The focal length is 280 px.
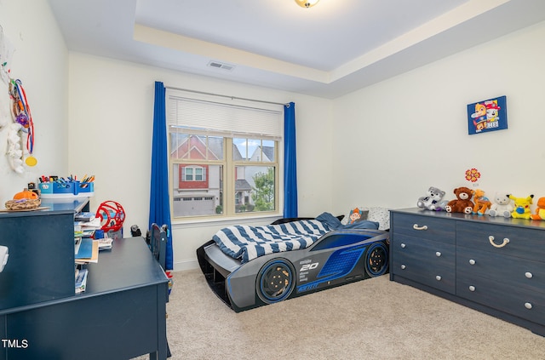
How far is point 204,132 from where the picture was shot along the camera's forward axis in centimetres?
365

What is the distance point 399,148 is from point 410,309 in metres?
1.98

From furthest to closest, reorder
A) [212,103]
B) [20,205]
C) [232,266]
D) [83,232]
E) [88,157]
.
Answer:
[212,103]
[88,157]
[232,266]
[83,232]
[20,205]

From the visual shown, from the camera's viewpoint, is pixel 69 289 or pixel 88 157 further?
pixel 88 157

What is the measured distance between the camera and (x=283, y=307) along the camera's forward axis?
8.05 ft

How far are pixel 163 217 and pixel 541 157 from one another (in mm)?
3708

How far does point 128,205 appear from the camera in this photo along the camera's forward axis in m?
3.21

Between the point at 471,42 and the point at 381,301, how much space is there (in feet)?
8.67

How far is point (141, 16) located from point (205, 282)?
269 cm

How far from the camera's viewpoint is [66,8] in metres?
2.16

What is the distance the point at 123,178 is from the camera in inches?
126

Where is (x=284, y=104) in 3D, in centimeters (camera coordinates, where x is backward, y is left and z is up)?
(-420, -19, 114)

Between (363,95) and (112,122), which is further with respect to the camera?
(363,95)

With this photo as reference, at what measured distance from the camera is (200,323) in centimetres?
219

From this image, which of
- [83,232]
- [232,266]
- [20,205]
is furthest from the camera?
[232,266]

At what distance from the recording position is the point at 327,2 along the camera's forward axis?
2352 millimetres

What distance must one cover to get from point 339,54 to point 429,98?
1.17m

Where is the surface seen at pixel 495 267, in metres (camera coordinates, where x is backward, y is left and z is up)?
(-2.23, -1.77, -0.70)

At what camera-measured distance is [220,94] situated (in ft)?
12.2

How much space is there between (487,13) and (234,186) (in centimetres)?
318

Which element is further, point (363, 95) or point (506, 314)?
point (363, 95)

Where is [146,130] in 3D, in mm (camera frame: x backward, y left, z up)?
(-3309, 1483, 583)

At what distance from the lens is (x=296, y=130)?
14.3ft
